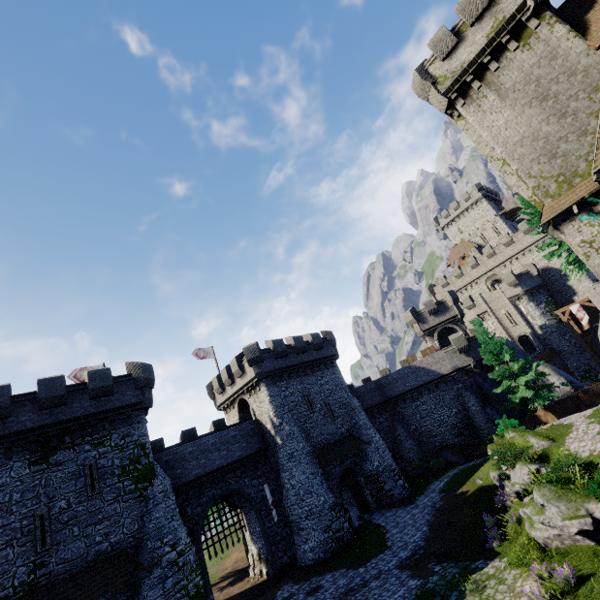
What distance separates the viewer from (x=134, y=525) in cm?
1826

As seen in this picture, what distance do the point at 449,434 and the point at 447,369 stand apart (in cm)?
695

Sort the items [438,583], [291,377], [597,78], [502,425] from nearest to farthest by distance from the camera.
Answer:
[438,583] → [597,78] → [502,425] → [291,377]

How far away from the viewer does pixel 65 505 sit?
17.2 meters

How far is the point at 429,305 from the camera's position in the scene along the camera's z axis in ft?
133

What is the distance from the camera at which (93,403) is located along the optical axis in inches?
785

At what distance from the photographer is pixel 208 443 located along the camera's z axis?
2552 centimetres

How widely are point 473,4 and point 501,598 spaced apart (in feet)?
100

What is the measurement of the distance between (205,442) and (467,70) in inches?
1303

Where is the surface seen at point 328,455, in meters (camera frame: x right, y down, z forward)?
(2.45, 13.59, 27.08)

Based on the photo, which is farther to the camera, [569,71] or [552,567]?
[569,71]

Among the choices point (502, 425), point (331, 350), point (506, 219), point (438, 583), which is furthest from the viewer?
point (506, 219)

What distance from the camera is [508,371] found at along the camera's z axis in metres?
28.3

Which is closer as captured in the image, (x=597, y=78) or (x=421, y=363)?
(x=597, y=78)

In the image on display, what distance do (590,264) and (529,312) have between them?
1330 inches

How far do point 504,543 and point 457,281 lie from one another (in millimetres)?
47826

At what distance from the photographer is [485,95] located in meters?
20.2

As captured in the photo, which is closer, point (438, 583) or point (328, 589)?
point (438, 583)

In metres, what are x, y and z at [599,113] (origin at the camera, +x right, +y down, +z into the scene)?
(14.37, -8.91, 14.98)

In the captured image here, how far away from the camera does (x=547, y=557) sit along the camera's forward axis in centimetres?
1169

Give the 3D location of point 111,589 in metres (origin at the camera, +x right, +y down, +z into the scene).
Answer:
(-10.02, 15.47, 16.44)

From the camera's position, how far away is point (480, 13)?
19416mm

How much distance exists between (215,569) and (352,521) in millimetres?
20519
